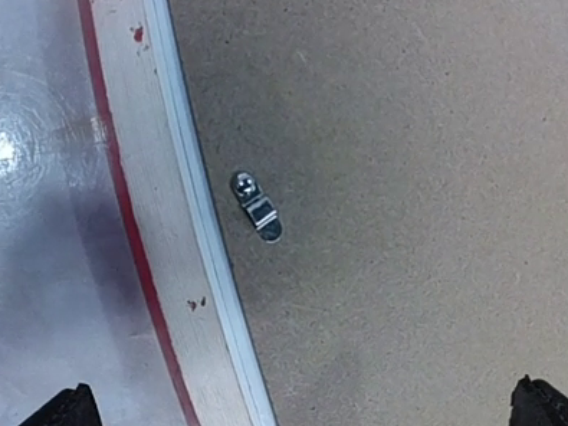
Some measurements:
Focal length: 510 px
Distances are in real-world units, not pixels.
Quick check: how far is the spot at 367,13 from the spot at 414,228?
Around 8.1 centimeters, point to point.
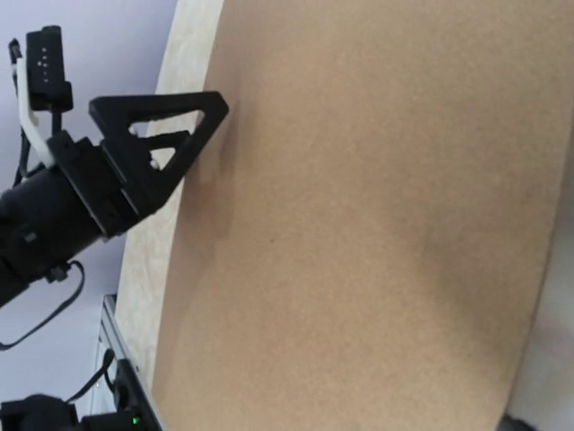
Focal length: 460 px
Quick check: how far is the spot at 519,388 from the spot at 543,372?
Around 1.2 centimeters, point to point.
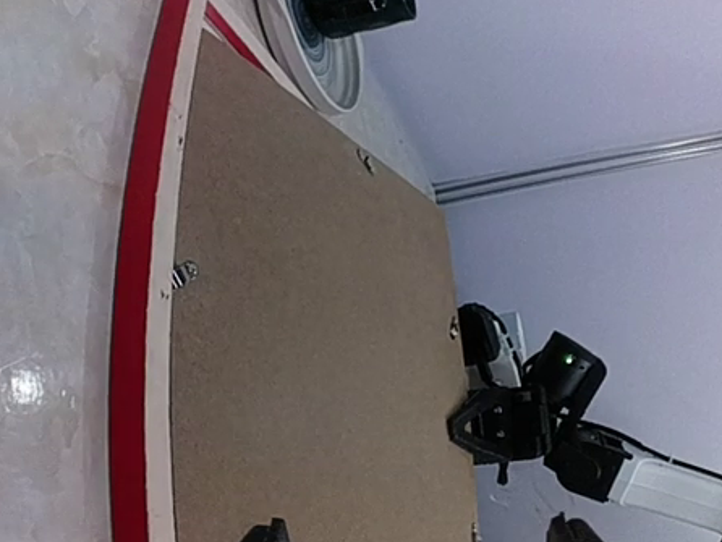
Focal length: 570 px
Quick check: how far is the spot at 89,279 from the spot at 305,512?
Around 15.6 centimeters, point to point.
